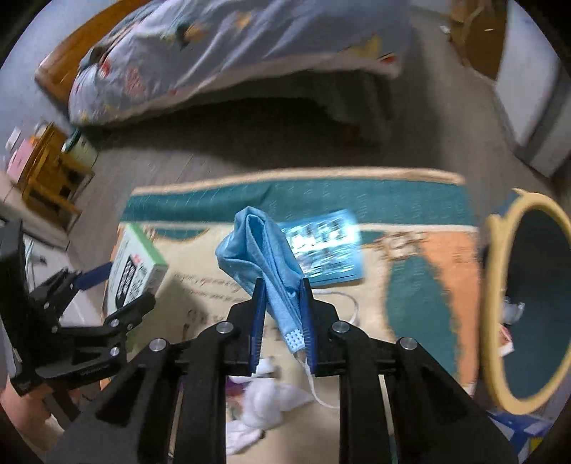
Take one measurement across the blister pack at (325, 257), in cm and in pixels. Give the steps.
Physical size ≈ 6.8 cm
Edge pixels: (317, 216), (331, 285)
Apparent size = √((331 - 317)² + (285 - 216)²) = 70 px
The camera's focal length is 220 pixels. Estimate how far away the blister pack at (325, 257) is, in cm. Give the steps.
Depth = focal length · physical size / apparent size = 220 · 6.8 / 70 = 21.4 cm
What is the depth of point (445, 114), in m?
0.489
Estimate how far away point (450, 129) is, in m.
0.468
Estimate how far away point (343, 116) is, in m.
0.391
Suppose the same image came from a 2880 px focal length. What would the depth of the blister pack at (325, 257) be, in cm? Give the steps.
Depth = focal length · physical size / apparent size = 2880 · 6.8 / 70 = 279.8 cm
